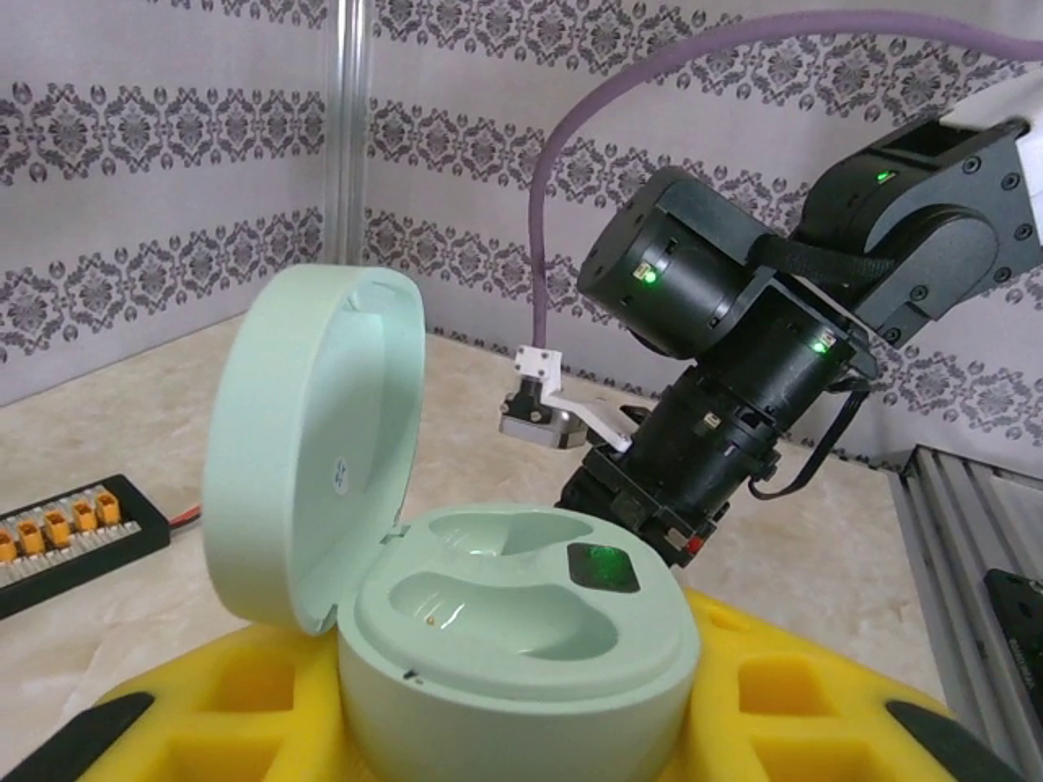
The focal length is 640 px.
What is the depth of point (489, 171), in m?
0.751
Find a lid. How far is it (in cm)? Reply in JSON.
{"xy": [295, 456], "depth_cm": 5.4}
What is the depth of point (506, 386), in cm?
66.9
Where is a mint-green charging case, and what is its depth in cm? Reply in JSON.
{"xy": [509, 658], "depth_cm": 5.8}
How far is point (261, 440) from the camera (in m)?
0.054
